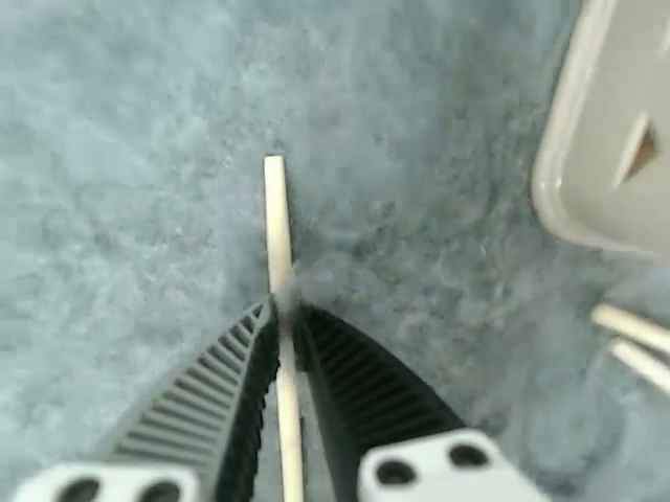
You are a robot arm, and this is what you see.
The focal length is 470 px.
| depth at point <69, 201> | 0.110 m. |
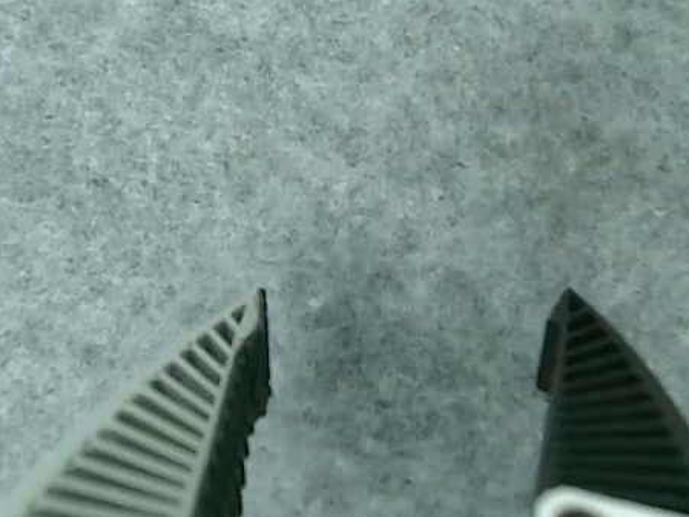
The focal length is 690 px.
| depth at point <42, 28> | 0.157 m. |
